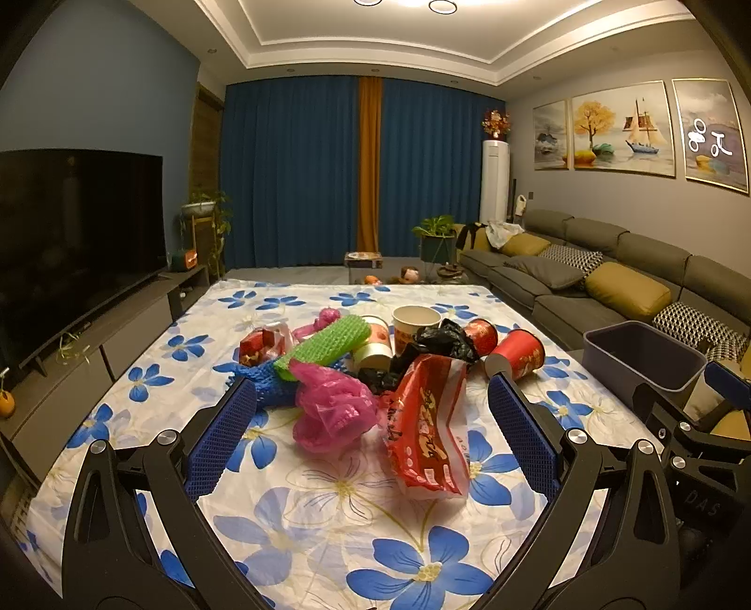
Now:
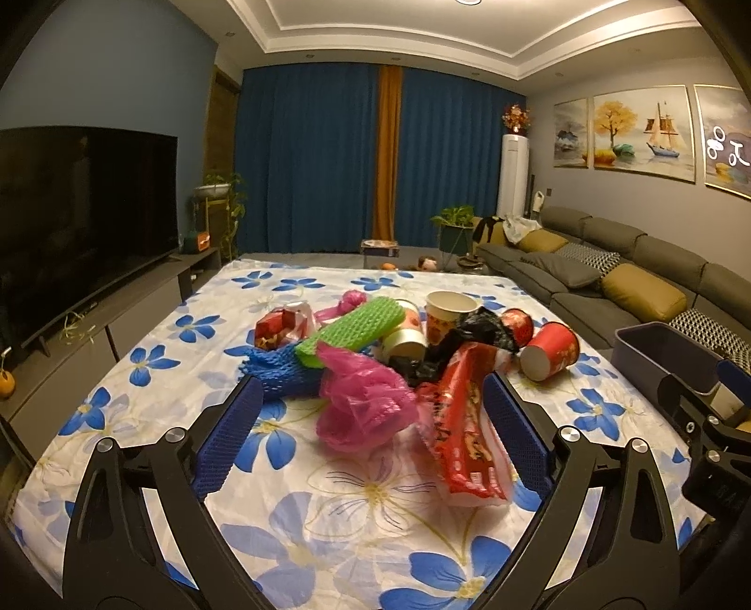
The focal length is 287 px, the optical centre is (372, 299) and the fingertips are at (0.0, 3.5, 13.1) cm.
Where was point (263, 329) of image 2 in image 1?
[246, 347]
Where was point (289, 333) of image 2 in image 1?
[269, 350]
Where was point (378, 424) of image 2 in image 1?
[340, 427]
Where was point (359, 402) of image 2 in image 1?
[325, 409]
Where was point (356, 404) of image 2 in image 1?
[323, 411]
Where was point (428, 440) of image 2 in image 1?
[386, 441]
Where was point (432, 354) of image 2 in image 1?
[396, 365]
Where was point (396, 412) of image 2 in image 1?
[356, 417]
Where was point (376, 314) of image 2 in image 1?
[344, 331]
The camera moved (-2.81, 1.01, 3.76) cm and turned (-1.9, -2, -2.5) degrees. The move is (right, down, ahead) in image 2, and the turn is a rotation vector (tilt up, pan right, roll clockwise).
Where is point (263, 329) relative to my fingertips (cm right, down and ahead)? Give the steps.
Match in image 1: (246, 347)
Lens distortion: small
Corrected for the turn = (246, 347) rotated by (1.9, 2, 2.5) degrees = (257, 331)
Shift in x = 257 − 263 = -6 px, too small to triangulate
Depth ≈ 33.4 cm
Right of the camera ≈ -13.4 cm
Down from the camera ≈ 3.7 cm
Offset = (right, down, depth) − fingertips = (-13.4, 3.7, 33.4) − (0.0, 3.5, 13.1) = (-13.4, 0.2, 20.3) cm
Between the fingers? no
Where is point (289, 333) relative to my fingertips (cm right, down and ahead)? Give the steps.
Match in image 1: (269, 350)
Lens distortion: too large to triangulate
Depth ≈ 33.5 cm
Right of the camera ≈ -10.0 cm
Down from the camera ≈ 4.1 cm
Offset = (right, down, depth) − fingertips = (-10.0, 4.1, 33.5) − (0.0, 3.5, 13.1) = (-10.0, 0.6, 20.4) cm
Between the fingers? no
